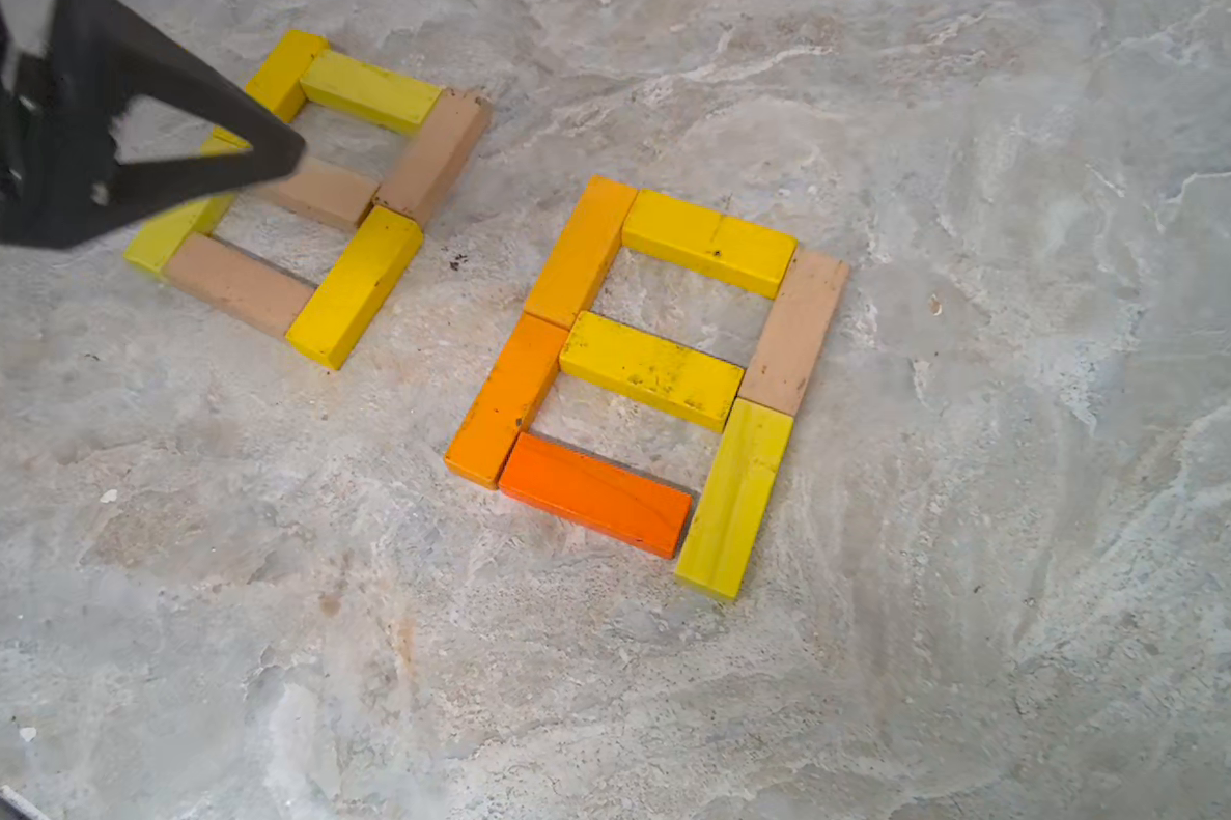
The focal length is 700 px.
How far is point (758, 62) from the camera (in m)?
0.435
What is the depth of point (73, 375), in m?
0.389
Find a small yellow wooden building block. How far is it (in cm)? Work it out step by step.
Location: (345, 303)
Opposite edges: (309, 356), (403, 215)
Apparent span = sqrt((403 - 309)^2 + (356 - 215)^2) = 169 px
Physical span: about 9.1 cm
Distance from the camera = focal length * physical span / apparent span = 700 * 9.1 / 169 = 37.7 cm
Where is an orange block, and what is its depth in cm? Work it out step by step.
Location: (560, 479)
Opposite edges: (508, 460), (682, 527)
Apparent span = sqrt((682 - 508)^2 + (527 - 460)^2) = 186 px
Physical span: about 8.9 cm
Distance from the camera = focal length * physical span / apparent span = 700 * 8.9 / 186 = 33.5 cm
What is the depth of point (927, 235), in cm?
38.5
